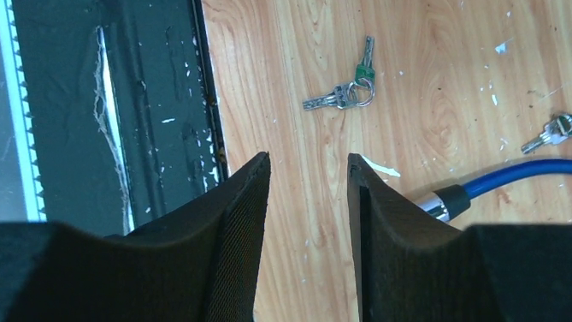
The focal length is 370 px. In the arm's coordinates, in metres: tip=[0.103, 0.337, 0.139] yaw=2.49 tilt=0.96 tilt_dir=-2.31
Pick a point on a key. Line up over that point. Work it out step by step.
Key: at (341, 98)
Going straight down, the gripper lands at: (296, 155)
Error right in the image ≈ 0.033 m
Error up in the image ≈ 0.042 m
Image right, in the arm's axes = (cos(yaw), sin(yaw)) = (cos(2.49), sin(2.49)) = (-0.795, 0.606)
Image up, in the arm's axes = (-sin(yaw), cos(yaw)) = (-0.606, -0.795)
Move = error right · image right + error up · image up = 0.033 · (-0.795, 0.606) + 0.042 · (-0.606, -0.795) = (-0.052, -0.013) m
New position = tip + move = (0.103, 0.337) + (-0.052, -0.013) = (0.051, 0.324) m
Distance to move = √((-0.052)² + (-0.013)²) = 0.054 m
Already lined up (within 0.02 m)? 0.054 ≥ 0.02, so no
